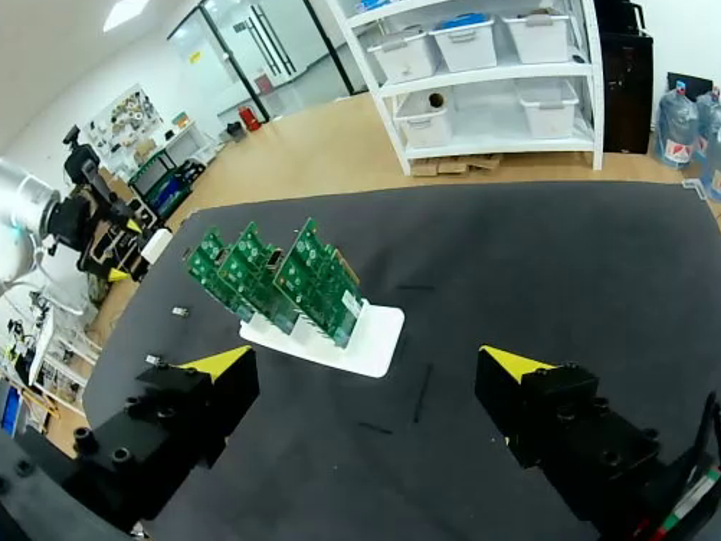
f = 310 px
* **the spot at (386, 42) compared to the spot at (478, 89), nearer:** The spot at (386, 42)
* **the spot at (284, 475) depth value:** 25 cm
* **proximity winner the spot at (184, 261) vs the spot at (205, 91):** The spot at (184, 261)
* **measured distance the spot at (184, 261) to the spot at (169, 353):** 26 cm
